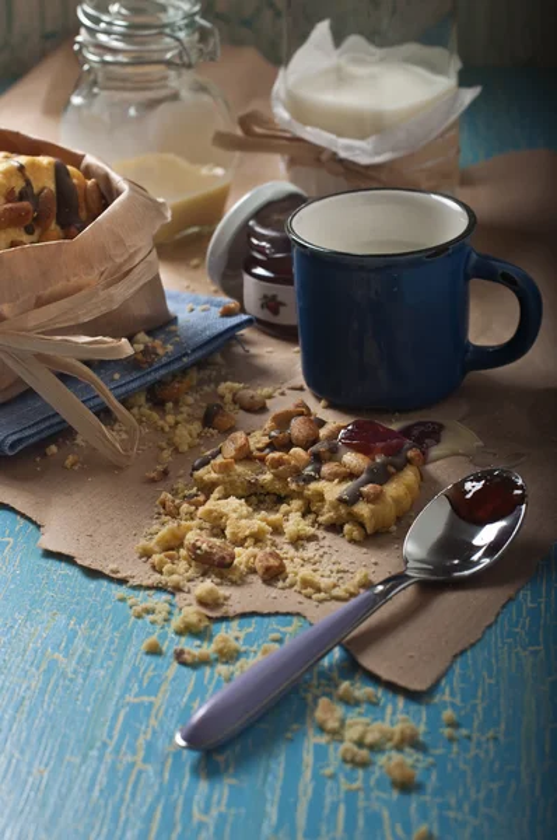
Prompt: camera to the spot at pixel 276,336 distance pls
1. 80.8 centimetres
2. 320.1 centimetres
3. 160.8 centimetres
Response: 1

Prompt: Give the depth of the spot at pixel 347,531 relative to the camera.
1. 46.5 centimetres
2. 65.8 centimetres
3. 131.9 centimetres
4. 93.1 centimetres
Response: 2

Prompt: Distance of the metal spoon at 427,559 from the lens?
1. 63.5 centimetres
2. 227.2 centimetres
3. 120.1 centimetres
Response: 1

Prompt: How far away from the viewer does the blue enamel mug at 396,298 sit?
1. 130.8 centimetres
2. 70.7 centimetres
3. 242.1 centimetres
Response: 2

Prompt: What's the camera depth reading for the spot at pixel 130,567?
1. 114.9 centimetres
2. 65.0 centimetres
Response: 2

Prompt: Looking at this photo, what's the depth of the spot at pixel 104,618?
1. 33.4 centimetres
2. 119.2 centimetres
3. 225.2 centimetres
4. 63.1 centimetres
Response: 4

